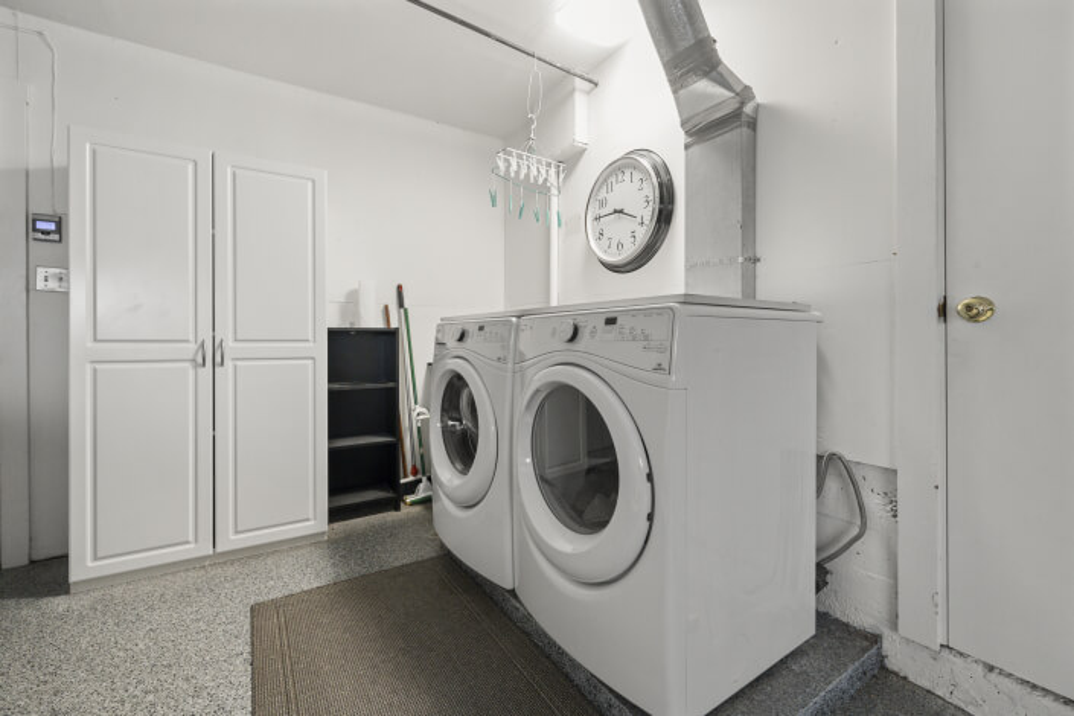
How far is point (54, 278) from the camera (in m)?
2.15
